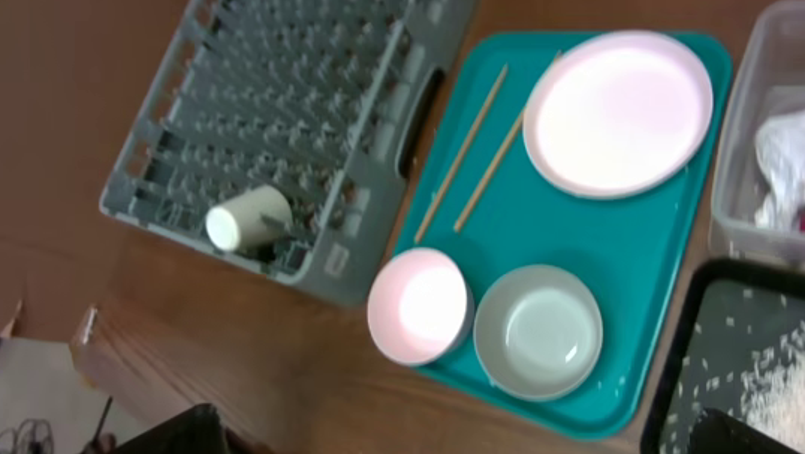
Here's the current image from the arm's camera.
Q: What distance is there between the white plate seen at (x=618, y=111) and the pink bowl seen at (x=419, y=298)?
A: 28.9 cm.
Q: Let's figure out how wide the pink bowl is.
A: 11.5 cm.
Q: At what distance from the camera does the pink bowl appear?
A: 53.3 cm.
